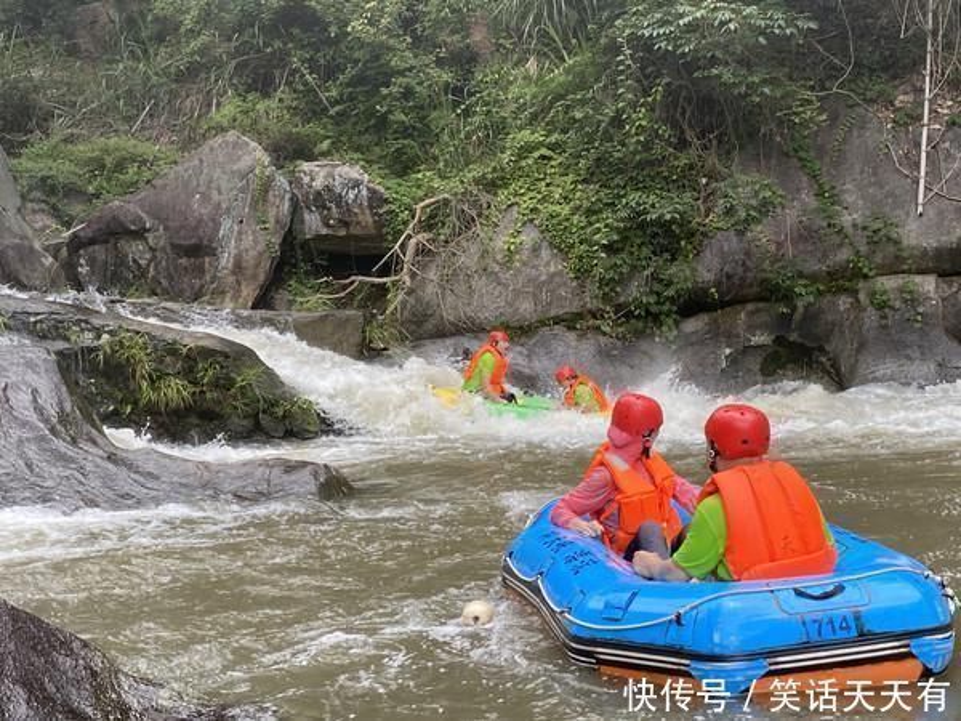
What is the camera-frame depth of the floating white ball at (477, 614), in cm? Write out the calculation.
Edge pixels: (461, 613), (494, 613)
True size across the line of sight ≈ 13.6 cm
Size in pixels = 494 − 461 = 33 px
Focal length ≈ 980 px
Distance = focal length × true size ÷ size in pixels = 980 × 13.6 ÷ 33 = 403.9 cm
